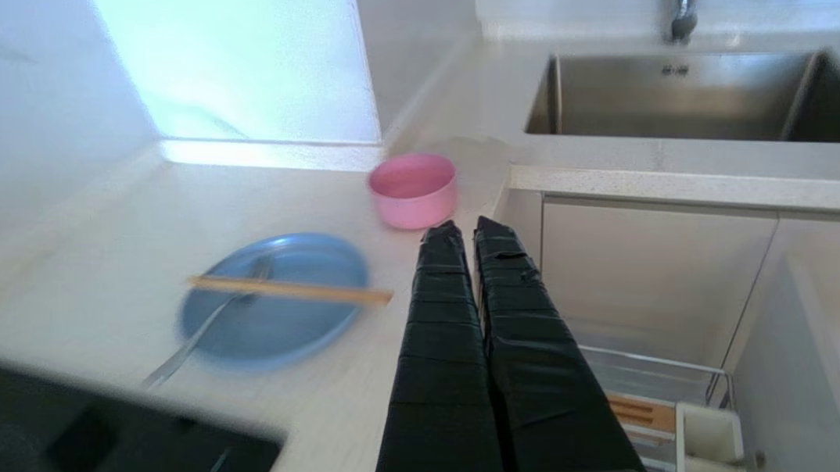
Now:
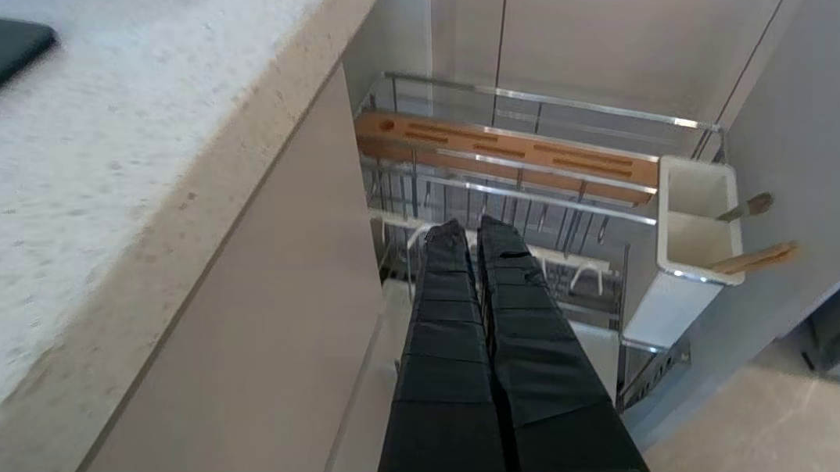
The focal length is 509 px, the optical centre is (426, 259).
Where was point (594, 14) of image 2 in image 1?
[611, 280]
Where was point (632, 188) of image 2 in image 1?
[654, 435]
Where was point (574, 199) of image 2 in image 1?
hidden
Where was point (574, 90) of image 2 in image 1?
[604, 327]
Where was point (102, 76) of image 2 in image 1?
out of view
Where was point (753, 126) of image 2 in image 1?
[750, 376]
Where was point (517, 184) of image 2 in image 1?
hidden
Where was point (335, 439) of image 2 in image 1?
out of view
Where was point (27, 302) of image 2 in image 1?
out of view
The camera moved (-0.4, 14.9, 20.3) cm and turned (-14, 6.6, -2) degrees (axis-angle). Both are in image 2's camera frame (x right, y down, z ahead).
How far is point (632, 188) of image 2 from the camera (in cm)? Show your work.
In image 1: (654, 435)
Lens distortion: small
Without the rotation = (654, 435) rotated by (14, -6.6, 2) degrees = (573, 306)
Shift in y = 306 − 188 = 118 px
Pixels from centre = 306 − 259 = 47 px
Depth = (focal length × move down − pixels from centre × move ahead) / shift = (509 × 14.9 − 47 × 20.3) / 118 = (7584.1 − 954.1) / 118 = 6630 / 118 = 56.2 cm
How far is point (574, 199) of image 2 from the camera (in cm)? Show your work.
In image 1: hidden, so can't triangulate
Depth ≈ 58.3 cm
